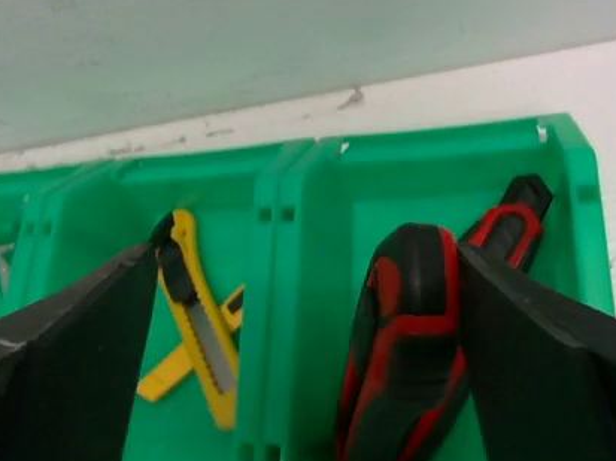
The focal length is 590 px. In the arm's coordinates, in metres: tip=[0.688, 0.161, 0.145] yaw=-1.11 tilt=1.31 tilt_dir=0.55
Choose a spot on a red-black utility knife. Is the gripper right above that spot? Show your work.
Red-black utility knife: pixel (406, 369)
Where the gripper would land: (411, 346)
Gap right in the picture ≈ 0.025 m
Gap up in the picture ≈ -0.028 m
Picture right, in the arm's axes = (cos(yaw), sin(yaw)) = (cos(-1.11), sin(-1.11)) = (0.445, -0.896)
Picture up, in the arm's axes = (-sin(yaw), cos(yaw)) = (0.896, 0.445)
Move = gap right × picture right + gap up × picture up = 0.025 × (0.445, -0.896) + (-0.028) × (0.896, 0.445) = (-0.014, -0.035) m
New position = tip + move = (0.688, 0.161) + (-0.014, -0.035) = (0.674, 0.126) m
Distance to move = √((-0.014)² + (-0.035)²) = 0.038 m
Lined up (within 0.02 m)? 0.038 ≥ 0.02, so no
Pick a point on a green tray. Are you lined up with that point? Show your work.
Green tray: pixel (293, 217)
Where the gripper would land: (411, 346)
Gap right in the picture ≈ -0.033 m
Gap up in the picture ≈ 0.046 m
Picture right, in the arm's axes = (cos(yaw), sin(yaw)) = (cos(-1.11), sin(-1.11)) = (0.445, -0.896)
Picture up, in the arm's axes = (-sin(yaw), cos(yaw)) = (0.896, 0.445)
Move = gap right × picture right + gap up × picture up = -0.033 × (0.445, -0.896) + 0.046 × (0.896, 0.445) = (0.027, 0.050) m
New position = tip + move = (0.688, 0.161) + (0.027, 0.050) = (0.715, 0.211) m
Distance to move = √(0.027² + 0.050²) = 0.057 m
Lined up (within 0.02 m)? 0.057 ≥ 0.02, so no
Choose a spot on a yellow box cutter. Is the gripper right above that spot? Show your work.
Yellow box cutter: pixel (200, 321)
Where the gripper would land: (411, 346)
Gap right in the picture ≈ -0.101 m
Gap up in the picture ≈ 0.015 m
Picture right, in the arm's axes = (cos(yaw), sin(yaw)) = (cos(-1.11), sin(-1.11)) = (0.445, -0.896)
Picture up, in the arm's axes = (-sin(yaw), cos(yaw)) = (0.896, 0.445)
Move = gap right × picture right + gap up × picture up = -0.101 × (0.445, -0.896) + 0.015 × (0.896, 0.445) = (-0.032, 0.097) m
New position = tip + move = (0.688, 0.161) + (-0.032, 0.097) = (0.656, 0.258) m
Distance to move = √((-0.032)² + 0.097²) = 0.102 m
Lined up (within 0.02 m)? 0.102 ≥ 0.02, so no
